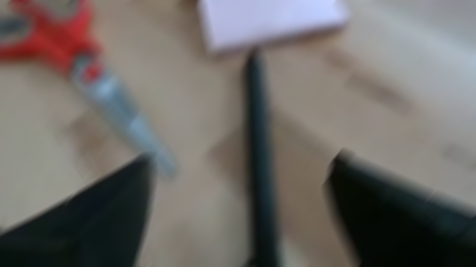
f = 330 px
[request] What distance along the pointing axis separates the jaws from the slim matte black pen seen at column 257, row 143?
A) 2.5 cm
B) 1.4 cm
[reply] A
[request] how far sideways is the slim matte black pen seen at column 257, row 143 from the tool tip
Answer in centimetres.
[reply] 0.8 cm to the right
